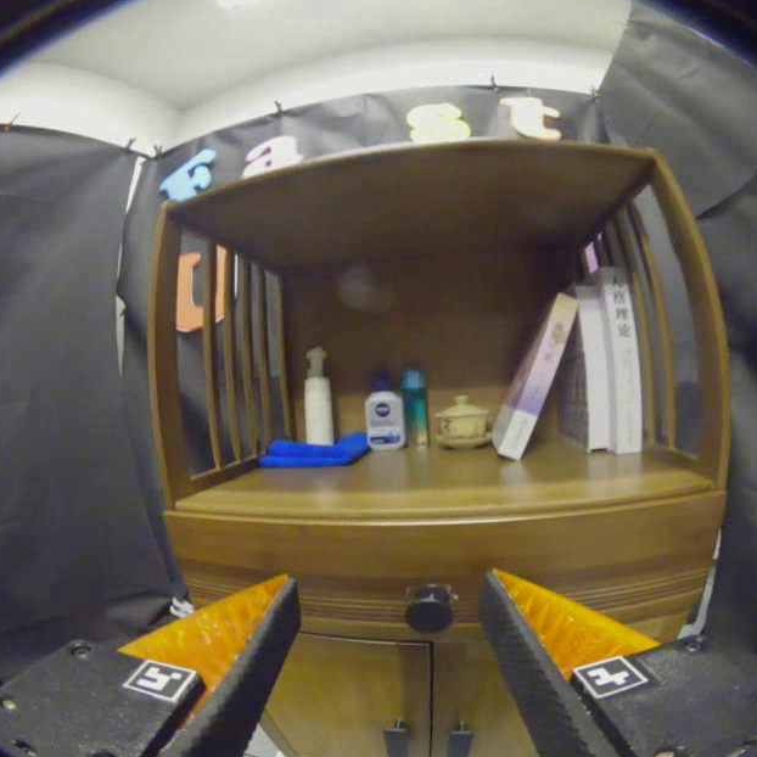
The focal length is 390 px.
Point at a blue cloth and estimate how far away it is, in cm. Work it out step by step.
Position in the image: (286, 453)
Endpoints: (262, 457), (368, 447)
Size in the image = √((368 - 262)² + (457 - 447)²) = 106 px
Physical size ≈ 15.5 cm
Depth = focal length × physical size / size in the image = 390 × 15.5 / 106 = 57.0 cm
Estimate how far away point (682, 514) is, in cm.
25.8
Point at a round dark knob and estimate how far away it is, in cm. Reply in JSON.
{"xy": [426, 615], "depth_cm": 26.3}
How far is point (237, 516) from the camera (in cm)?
33.8
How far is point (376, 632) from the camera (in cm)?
30.9
